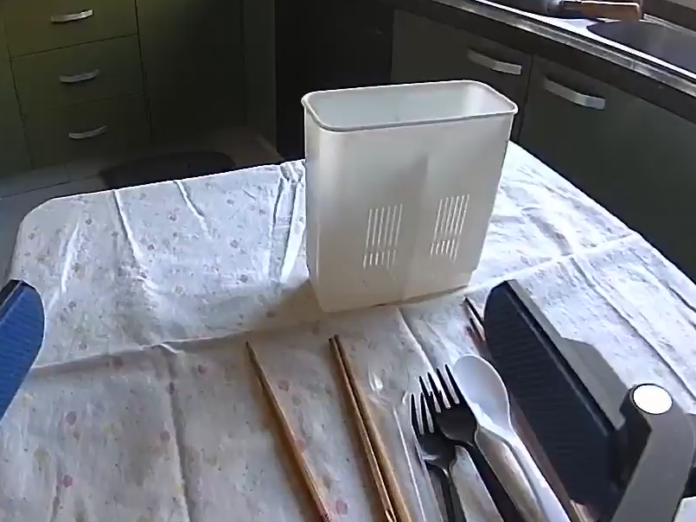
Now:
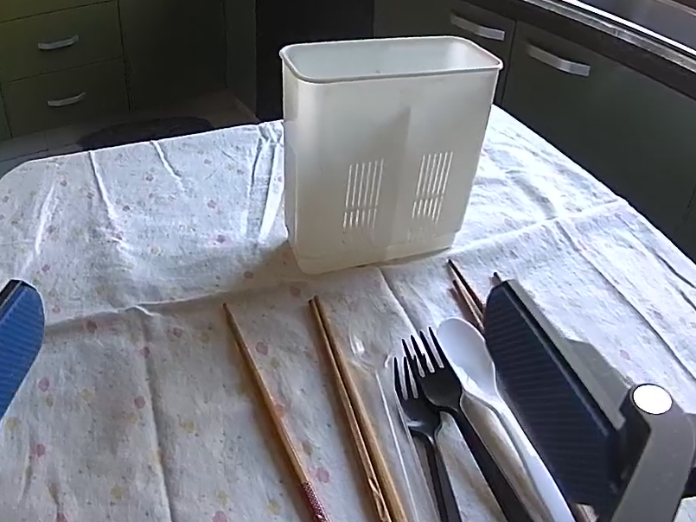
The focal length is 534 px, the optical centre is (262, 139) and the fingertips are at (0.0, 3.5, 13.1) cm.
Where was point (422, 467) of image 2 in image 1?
[437, 499]
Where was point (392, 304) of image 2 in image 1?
[410, 342]
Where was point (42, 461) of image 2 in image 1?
[69, 492]
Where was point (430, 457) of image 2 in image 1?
[445, 490]
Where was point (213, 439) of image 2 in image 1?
[236, 473]
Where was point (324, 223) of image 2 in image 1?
[345, 264]
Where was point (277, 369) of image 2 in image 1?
[298, 406]
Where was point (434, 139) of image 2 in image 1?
[451, 183]
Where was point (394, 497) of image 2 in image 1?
out of view
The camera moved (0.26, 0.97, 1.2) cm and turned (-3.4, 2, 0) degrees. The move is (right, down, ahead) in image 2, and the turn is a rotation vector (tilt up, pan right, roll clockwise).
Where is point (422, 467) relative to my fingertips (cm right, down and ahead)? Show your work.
In image 1: (437, 499)
Lens distortion: too large to triangulate
Estimated depth ≈ 24.8 cm
Right of the camera ≈ 9.0 cm
Down from the camera ≈ 18.3 cm
Offset = (right, down, depth) - fingertips = (9.0, 18.3, 24.8) - (0.0, 3.5, 13.1) = (9.0, 14.8, 11.7) cm
Would closing now pinch that exact spot? no
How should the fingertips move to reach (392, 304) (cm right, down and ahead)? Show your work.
In image 1: (410, 342)
Lens distortion: too large to triangulate
Estimated depth ≈ 35.8 cm
Right of the camera ≈ 9.2 cm
Down from the camera ≈ 11.7 cm
Offset = (right, down, depth) - fingertips = (9.2, 11.7, 35.8) - (0.0, 3.5, 13.1) = (9.2, 8.2, 22.7) cm
Would closing now pinch that exact spot? no
